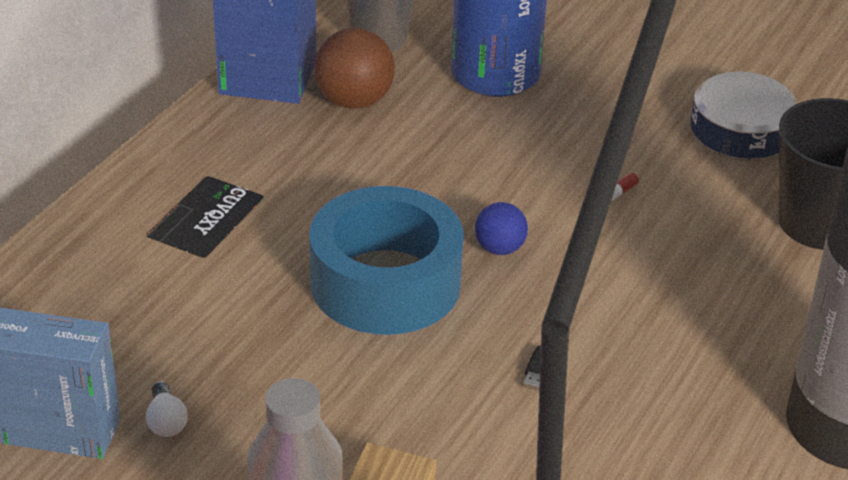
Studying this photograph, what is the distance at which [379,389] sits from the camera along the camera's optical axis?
1146mm

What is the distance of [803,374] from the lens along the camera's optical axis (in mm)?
1092

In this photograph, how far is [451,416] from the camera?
1.128 meters

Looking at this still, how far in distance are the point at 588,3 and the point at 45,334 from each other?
2.242 feet

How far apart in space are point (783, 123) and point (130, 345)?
1.666 ft

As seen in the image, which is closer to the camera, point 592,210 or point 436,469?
point 592,210

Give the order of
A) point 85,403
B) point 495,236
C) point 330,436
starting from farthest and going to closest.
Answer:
point 495,236, point 85,403, point 330,436

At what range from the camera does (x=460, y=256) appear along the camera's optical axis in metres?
1.194

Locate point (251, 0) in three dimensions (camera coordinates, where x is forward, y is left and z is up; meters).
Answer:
(1.345, 0.139, 0.193)

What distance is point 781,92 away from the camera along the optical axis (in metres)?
1.374

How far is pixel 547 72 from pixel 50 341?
0.568m

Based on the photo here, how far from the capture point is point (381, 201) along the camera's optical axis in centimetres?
122.9

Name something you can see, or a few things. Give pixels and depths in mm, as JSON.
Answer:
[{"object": "ball", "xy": [501, 228], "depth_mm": 1232}]

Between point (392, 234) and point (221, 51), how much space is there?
24.7 centimetres

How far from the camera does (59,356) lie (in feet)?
3.397

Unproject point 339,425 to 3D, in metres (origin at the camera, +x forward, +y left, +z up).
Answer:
(1.119, 0.057, -0.124)

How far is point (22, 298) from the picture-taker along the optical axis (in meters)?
1.208

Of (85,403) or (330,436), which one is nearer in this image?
(330,436)
